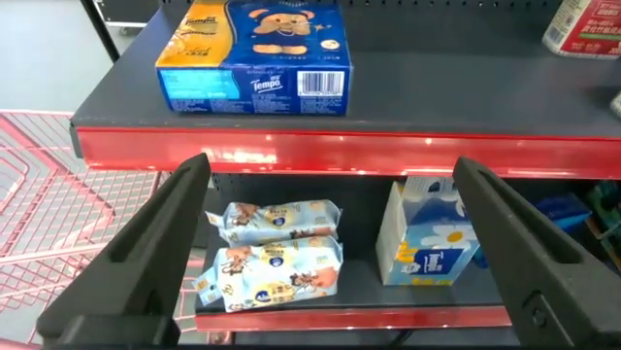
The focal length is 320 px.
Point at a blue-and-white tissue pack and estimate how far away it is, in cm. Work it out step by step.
Location: (250, 225)
Edge pixels: (214, 225), (338, 222)
Size in the image = sqrt((338 - 214)^2 + (225 - 222)^2) = 124 px
Real size: about 24.1 cm
Distance from the camera = focal length * real size / size in the image = 320 * 24.1 / 124 = 62.2 cm
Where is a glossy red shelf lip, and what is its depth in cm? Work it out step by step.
Location: (245, 151)
Edge pixels: (348, 173), (349, 131)
Size in the image = sqrt((349 - 348)^2 + (173 - 131)^2) = 42 px
Real size: about 3.7 cm
Distance from the camera = focal length * real size / size in the image = 320 * 3.7 / 42 = 28.2 cm
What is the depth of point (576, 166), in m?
0.294
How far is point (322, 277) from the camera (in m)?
0.550
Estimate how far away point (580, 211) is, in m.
0.571
